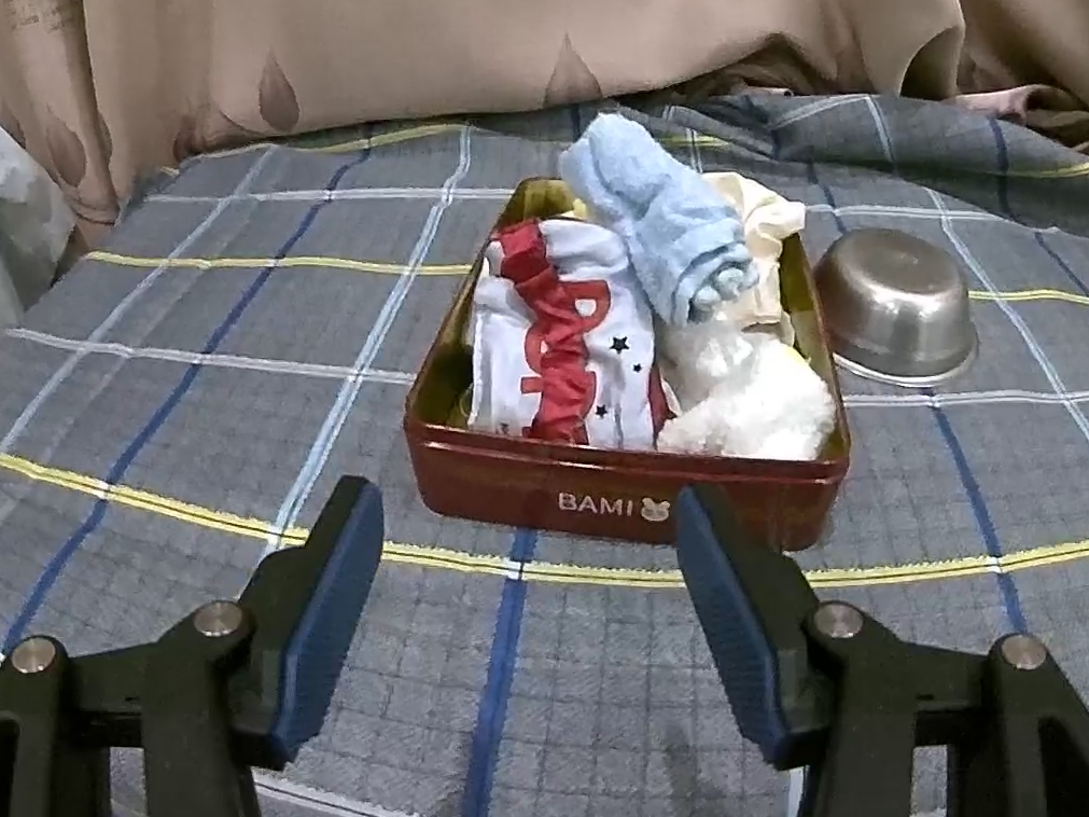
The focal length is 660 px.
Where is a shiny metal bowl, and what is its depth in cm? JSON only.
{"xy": [894, 300], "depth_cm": 32.8}
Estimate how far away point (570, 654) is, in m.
0.216
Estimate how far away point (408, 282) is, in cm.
42.8
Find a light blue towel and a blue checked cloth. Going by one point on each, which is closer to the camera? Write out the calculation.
Light blue towel: pixel (690, 261), depth ≈ 27.8 cm
Blue checked cloth: pixel (529, 747), depth ≈ 18.5 cm
Compare the depths: 18.5 < 27.8
Closer: blue checked cloth
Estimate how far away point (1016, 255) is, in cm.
42.9
